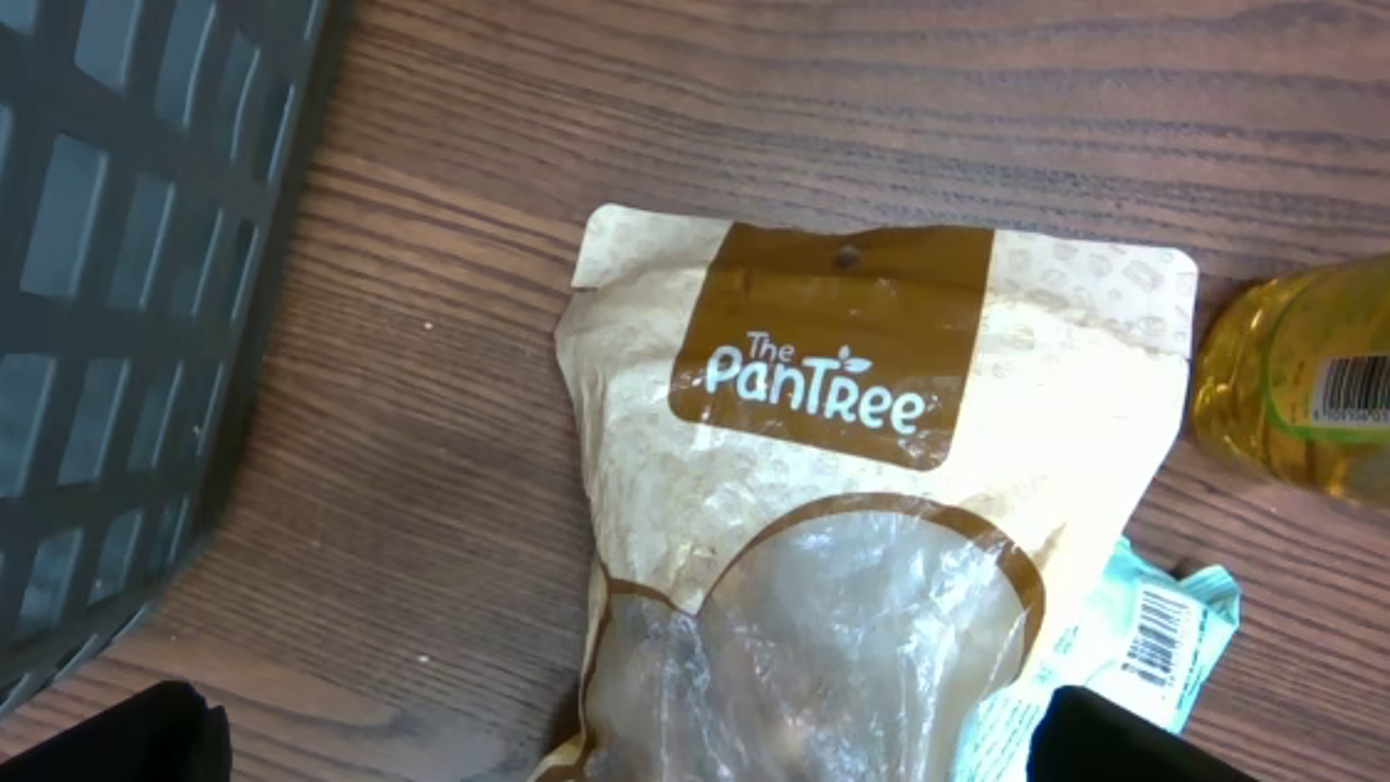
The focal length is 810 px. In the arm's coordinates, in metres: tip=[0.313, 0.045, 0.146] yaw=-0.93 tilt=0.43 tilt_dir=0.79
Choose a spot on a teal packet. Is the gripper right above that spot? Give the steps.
Teal packet: at (1138, 647)
Where the gripper would land: (627, 566)
Offset right in the image ~ 0.138 m
Offset up in the image ~ -0.022 m
Image right, in the arm's axes = (cos(yaw), sin(yaw)) = (cos(-0.93), sin(-0.93)) = (0.598, -0.802)
Image up, in the arm's axes = (-sin(yaw), cos(yaw)) = (0.802, 0.598)
Move = offset right * image right + offset up * image up = 0.138 * (0.598, -0.802) + (-0.022) * (0.802, 0.598) = (0.065, -0.124) m
Target = tip + move = (0.313, 0.045) + (0.065, -0.124) = (0.378, -0.079) m
Length of the move = sqrt(0.065**2 + (-0.124)**2) = 0.140 m
Lined up (within 0.02 m)? 0.140 >= 0.02, so no
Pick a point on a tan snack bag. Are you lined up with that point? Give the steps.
Tan snack bag: at (876, 404)
Where the gripper would land: (627, 566)
Offset right in the image ~ 0.060 m
Offset up in the image ~ 0.042 m
Image right, in the arm's axes = (cos(yaw), sin(yaw)) = (cos(-0.93), sin(-0.93)) = (0.598, -0.802)
Image up, in the arm's axes = (-sin(yaw), cos(yaw)) = (0.802, 0.598)
Move = offset right * image right + offset up * image up = 0.060 * (0.598, -0.802) + 0.042 * (0.802, 0.598) = (0.070, -0.023) m
Target = tip + move = (0.313, 0.045) + (0.070, -0.023) = (0.383, 0.022) m
Length of the move = sqrt(0.070**2 + (-0.023)**2) = 0.074 m
Lined up (within 0.02 m)? 0.074 >= 0.02, so no
